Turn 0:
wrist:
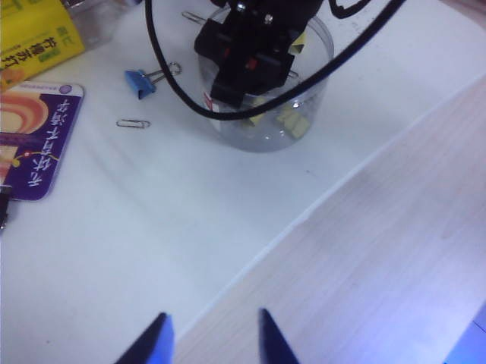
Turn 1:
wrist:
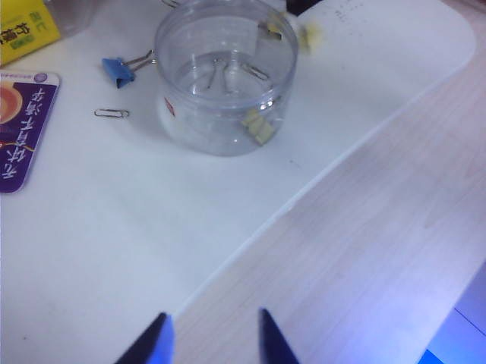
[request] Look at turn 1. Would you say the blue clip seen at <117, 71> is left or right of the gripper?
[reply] left
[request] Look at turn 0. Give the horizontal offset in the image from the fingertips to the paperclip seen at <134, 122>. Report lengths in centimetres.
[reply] left by 9.1 cm
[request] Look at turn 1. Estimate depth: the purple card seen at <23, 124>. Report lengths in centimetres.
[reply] 27.0 cm
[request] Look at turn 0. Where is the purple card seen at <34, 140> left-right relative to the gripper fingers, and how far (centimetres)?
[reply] left by 16.5 cm
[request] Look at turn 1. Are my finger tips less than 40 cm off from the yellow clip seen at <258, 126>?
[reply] yep
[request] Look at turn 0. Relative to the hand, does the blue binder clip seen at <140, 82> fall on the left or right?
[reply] left
